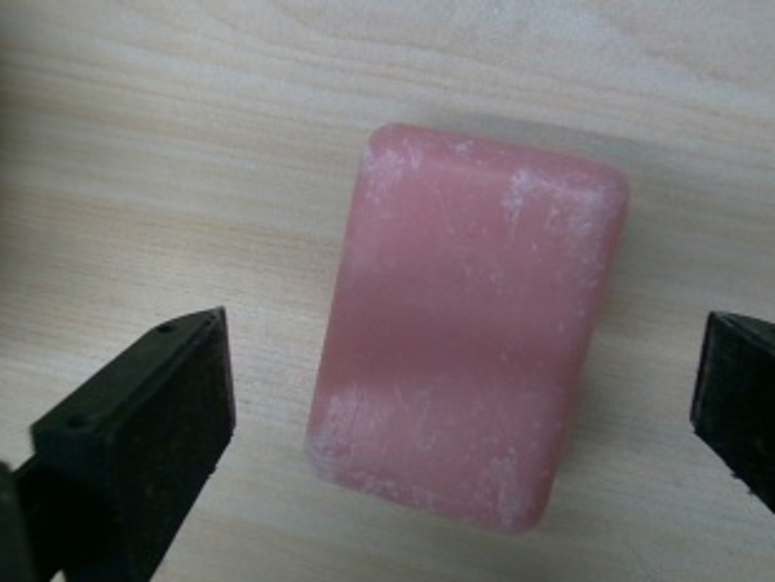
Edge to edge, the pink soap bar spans 4.9 centimeters.
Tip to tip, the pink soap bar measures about 7.4 centimeters.
